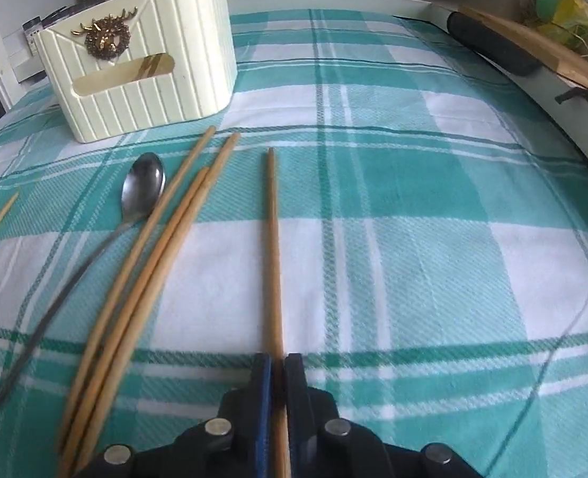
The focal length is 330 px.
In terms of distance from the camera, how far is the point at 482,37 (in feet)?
1.16

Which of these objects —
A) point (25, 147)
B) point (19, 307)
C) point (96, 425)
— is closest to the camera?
point (96, 425)

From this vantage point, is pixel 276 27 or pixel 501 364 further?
pixel 276 27

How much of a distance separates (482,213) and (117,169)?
0.26 metres

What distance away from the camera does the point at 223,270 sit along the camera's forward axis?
15.5cm

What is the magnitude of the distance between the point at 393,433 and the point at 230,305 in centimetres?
8.8

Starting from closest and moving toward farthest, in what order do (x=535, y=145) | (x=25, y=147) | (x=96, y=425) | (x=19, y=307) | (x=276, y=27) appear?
(x=96, y=425)
(x=19, y=307)
(x=535, y=145)
(x=25, y=147)
(x=276, y=27)

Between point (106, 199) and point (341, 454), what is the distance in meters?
0.21

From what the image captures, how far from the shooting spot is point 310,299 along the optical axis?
143mm

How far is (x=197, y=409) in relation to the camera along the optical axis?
111 mm

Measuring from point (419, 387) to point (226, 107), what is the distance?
0.26m

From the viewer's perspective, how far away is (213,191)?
193mm

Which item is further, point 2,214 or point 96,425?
point 2,214

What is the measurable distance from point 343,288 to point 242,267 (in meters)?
0.05

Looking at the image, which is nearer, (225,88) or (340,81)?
(225,88)

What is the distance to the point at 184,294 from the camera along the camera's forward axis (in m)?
0.15

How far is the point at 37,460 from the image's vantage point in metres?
0.09

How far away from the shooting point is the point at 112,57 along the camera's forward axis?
0.20 m

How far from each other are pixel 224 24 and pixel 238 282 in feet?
0.79

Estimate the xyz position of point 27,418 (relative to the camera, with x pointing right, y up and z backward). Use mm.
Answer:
(-130, -83, -99)

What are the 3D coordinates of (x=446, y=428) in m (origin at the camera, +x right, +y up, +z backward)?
(0.061, -0.072, -0.101)

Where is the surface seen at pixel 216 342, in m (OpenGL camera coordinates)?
(-0.033, -0.043, -0.130)

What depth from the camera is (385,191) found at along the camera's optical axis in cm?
18.8
